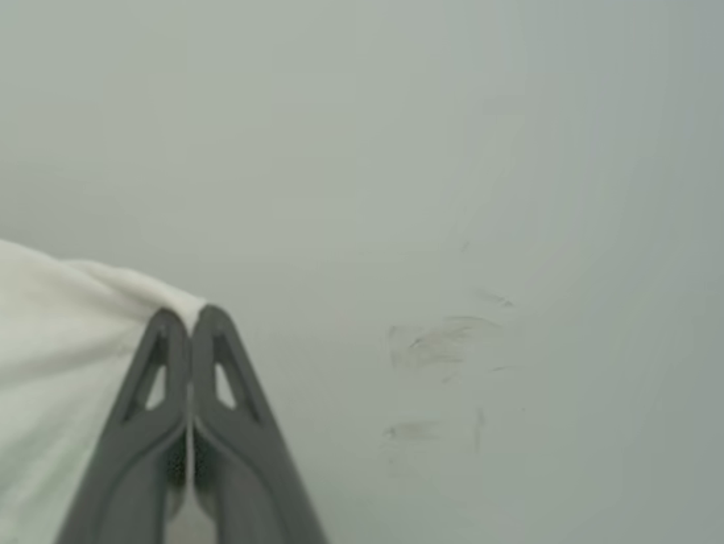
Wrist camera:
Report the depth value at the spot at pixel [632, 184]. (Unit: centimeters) 53.1 centimeters.
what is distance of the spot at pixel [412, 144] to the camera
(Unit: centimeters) 48.4 centimeters.
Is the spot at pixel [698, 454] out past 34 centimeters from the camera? Yes.
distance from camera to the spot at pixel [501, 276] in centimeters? 54.7 centimeters.
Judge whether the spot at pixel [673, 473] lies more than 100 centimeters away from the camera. No.
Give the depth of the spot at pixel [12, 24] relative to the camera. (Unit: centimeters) 39.0 centimeters.
